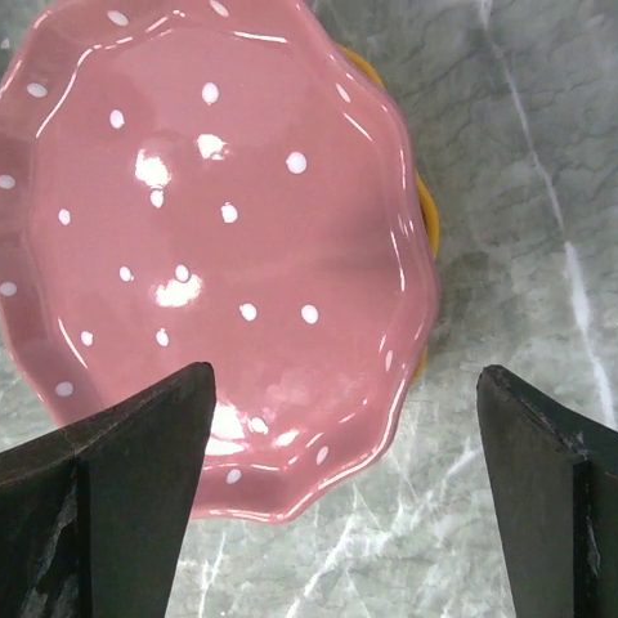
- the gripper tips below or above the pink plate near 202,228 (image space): below
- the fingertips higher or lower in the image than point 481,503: higher
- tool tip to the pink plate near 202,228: 8.9 cm
